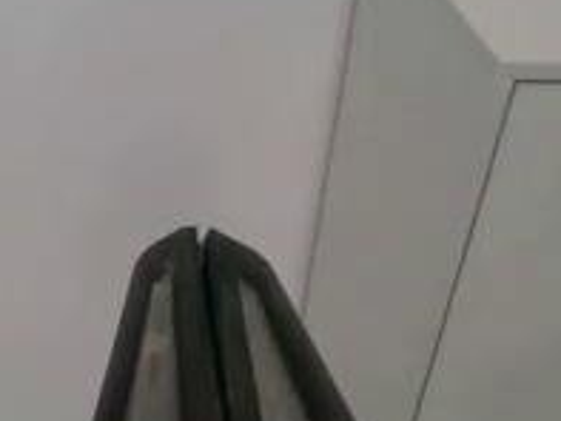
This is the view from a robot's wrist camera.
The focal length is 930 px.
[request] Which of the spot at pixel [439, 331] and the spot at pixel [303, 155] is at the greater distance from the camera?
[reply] The spot at pixel [303, 155]
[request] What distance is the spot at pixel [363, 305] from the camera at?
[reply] 67.4 cm
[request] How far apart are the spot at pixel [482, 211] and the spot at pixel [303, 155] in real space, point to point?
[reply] 30.1 cm
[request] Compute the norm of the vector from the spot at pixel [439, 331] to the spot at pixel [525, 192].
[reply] 9.5 cm
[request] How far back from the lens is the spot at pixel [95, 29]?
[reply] 68.8 cm
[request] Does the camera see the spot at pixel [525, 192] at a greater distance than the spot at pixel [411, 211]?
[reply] No
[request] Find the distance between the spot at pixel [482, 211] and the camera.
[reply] 49.2 cm
